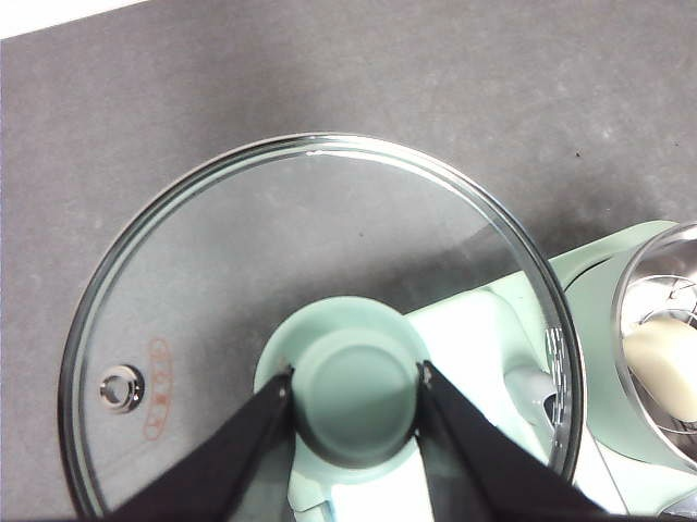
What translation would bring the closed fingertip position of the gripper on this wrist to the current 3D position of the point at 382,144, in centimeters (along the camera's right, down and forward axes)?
(0.8, -6.9, 4.2)

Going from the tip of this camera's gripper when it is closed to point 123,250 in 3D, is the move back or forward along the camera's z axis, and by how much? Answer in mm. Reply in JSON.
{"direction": "forward", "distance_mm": 25}

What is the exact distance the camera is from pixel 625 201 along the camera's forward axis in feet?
1.522

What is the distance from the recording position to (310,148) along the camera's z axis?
0.161 meters

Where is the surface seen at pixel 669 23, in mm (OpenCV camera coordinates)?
(328, -251, 518)

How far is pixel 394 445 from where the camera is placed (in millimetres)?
109

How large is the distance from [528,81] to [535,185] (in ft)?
0.361

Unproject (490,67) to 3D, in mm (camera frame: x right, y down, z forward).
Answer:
(132, -191, 488)

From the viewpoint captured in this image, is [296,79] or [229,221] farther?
[296,79]

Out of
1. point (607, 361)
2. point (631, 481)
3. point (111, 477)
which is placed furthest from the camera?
point (631, 481)

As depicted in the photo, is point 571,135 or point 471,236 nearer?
point 471,236

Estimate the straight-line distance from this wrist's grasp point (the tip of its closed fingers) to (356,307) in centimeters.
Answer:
1.9

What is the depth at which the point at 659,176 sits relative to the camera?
47.2 cm

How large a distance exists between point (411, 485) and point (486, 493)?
0.261 meters

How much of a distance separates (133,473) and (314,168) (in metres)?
0.323

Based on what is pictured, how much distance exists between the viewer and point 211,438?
3.40 inches

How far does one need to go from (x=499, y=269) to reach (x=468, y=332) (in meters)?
0.122

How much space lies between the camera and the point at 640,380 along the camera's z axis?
31.9 cm

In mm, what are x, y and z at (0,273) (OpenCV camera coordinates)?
(-289, 10, 403)

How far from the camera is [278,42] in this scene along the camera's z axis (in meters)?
0.477

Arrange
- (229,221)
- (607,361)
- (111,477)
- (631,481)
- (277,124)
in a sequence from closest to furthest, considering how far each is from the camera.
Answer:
(111,477)
(607,361)
(631,481)
(229,221)
(277,124)

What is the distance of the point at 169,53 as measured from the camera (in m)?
0.464

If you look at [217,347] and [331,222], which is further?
[331,222]

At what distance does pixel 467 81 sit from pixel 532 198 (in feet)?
0.433

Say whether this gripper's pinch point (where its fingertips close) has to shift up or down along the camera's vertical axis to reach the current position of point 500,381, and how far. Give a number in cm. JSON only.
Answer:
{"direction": "down", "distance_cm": 5.0}

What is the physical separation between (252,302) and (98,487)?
275 mm

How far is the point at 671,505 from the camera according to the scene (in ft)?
1.130
